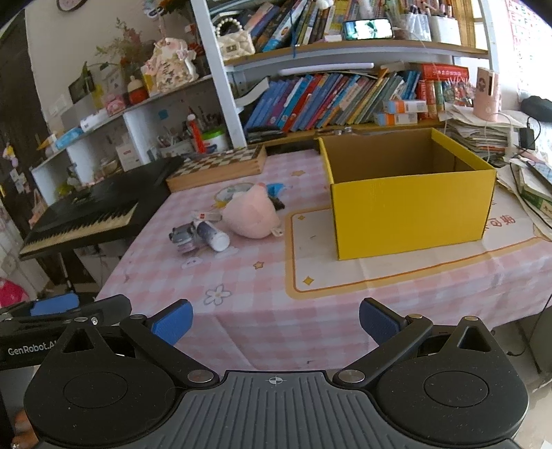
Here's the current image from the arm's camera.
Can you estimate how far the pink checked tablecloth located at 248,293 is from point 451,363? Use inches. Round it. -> roughly 12 inches
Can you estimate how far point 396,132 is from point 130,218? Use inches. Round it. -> roughly 26 inches
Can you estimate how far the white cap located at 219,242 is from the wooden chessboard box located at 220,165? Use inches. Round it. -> roughly 13 inches
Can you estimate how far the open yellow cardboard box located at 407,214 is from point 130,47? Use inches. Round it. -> roughly 41 inches
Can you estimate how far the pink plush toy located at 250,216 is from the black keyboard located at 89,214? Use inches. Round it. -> roughly 28 inches
